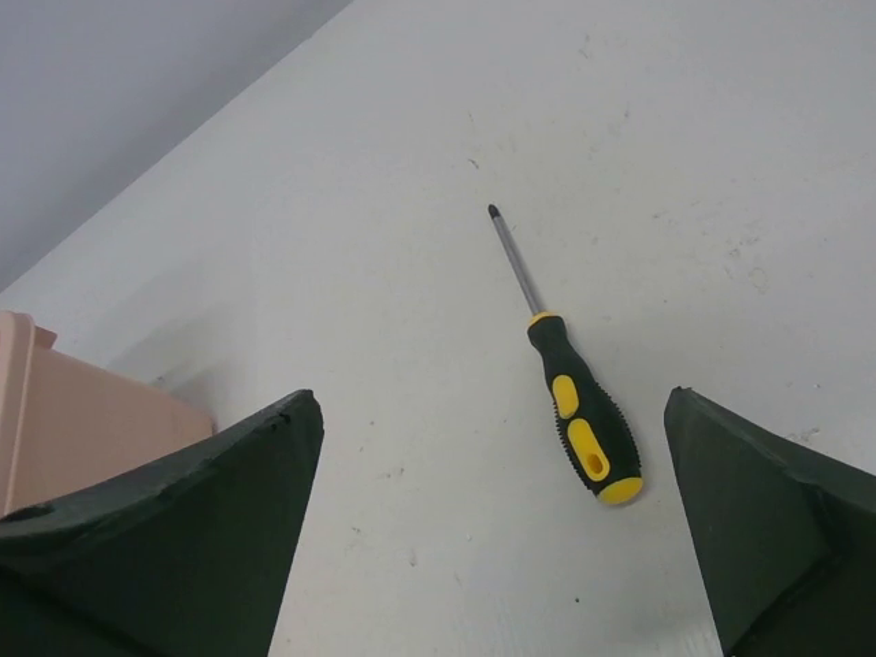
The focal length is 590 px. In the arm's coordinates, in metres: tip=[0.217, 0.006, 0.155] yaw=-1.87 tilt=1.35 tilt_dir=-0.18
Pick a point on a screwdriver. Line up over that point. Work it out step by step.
Screwdriver: pixel (598, 444)
Going straight down, the gripper lands at: (645, 490)
Offset right in the picture ~ -0.015 m
Offset up in the picture ~ 0.019 m
Picture right, in the arm's axes = (cos(yaw), sin(yaw)) = (cos(-1.87), sin(-1.87)) = (-0.295, -0.956)
Picture up, in the arm's axes = (-sin(yaw), cos(yaw)) = (0.956, -0.295)
Move = offset right * picture right + offset up * picture up = -0.015 * (-0.295, -0.956) + 0.019 * (0.956, -0.295) = (0.023, 0.009) m
Target = tip + move = (0.217, 0.006) + (0.023, 0.009) = (0.240, 0.015) m
Distance to move = sqrt(0.023**2 + 0.009**2) = 0.025 m
Already lined up (within 0.02 m)? 0.025 >= 0.02, so no
